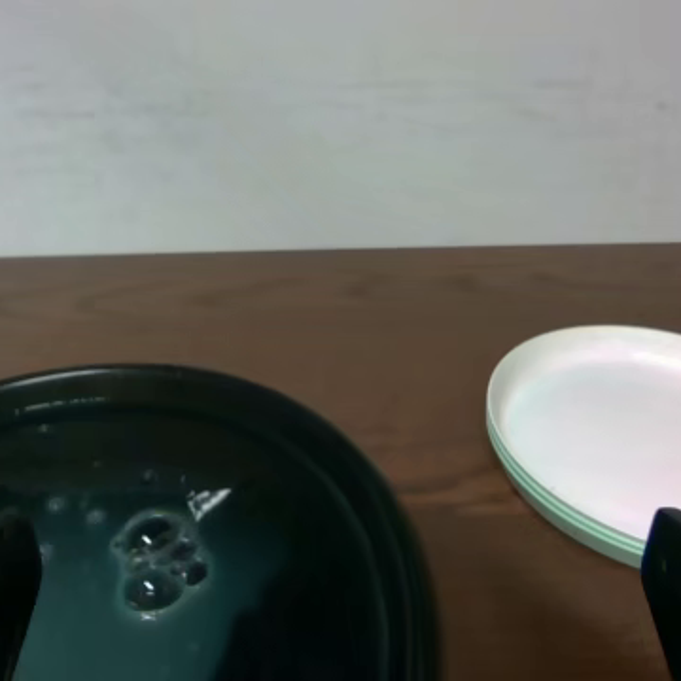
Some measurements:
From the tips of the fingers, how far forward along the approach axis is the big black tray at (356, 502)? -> 7.0 inches.
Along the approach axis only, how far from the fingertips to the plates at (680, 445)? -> 8.7 inches.
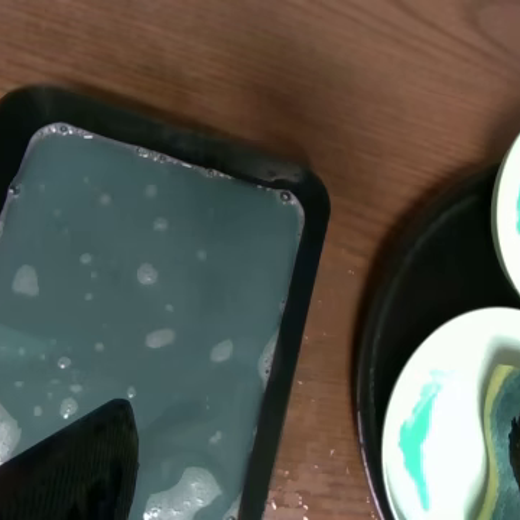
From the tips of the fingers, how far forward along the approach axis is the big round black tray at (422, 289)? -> 8.6 inches.
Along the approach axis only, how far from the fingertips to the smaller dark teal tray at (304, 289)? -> 7.5 inches.
